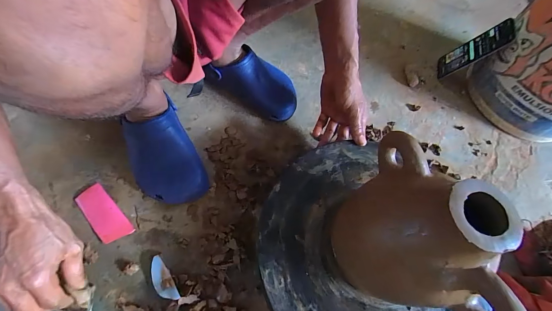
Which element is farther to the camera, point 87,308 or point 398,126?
point 398,126

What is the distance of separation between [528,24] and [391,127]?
320 millimetres

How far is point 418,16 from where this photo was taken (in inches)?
30.66

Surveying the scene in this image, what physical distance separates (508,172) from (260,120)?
543 millimetres

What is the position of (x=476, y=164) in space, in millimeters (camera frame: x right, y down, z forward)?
(436, 20, 580)

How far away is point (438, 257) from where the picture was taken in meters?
0.235

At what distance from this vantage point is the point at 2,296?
1.017 feet

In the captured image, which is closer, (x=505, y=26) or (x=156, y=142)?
(x=156, y=142)

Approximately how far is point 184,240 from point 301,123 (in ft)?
1.030

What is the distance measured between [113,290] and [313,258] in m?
0.303

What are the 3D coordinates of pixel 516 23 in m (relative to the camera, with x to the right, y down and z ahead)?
(0.497, -0.273, 0.552)

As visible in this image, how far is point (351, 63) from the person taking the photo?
43.3cm

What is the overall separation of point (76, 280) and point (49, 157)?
0.231 metres

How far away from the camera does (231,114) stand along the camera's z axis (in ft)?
1.833

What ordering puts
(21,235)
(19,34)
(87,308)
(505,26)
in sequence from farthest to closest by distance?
(505,26) → (87,308) → (21,235) → (19,34)

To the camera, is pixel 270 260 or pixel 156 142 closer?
pixel 270 260

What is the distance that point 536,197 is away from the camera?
52.7 centimetres

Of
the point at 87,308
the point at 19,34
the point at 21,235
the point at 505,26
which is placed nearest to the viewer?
the point at 19,34

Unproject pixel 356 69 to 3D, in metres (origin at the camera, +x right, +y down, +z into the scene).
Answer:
(0.132, -0.140, 0.436)

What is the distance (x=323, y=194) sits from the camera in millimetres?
408

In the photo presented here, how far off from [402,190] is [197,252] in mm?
326

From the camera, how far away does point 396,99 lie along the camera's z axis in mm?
624

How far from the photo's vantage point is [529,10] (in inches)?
21.12
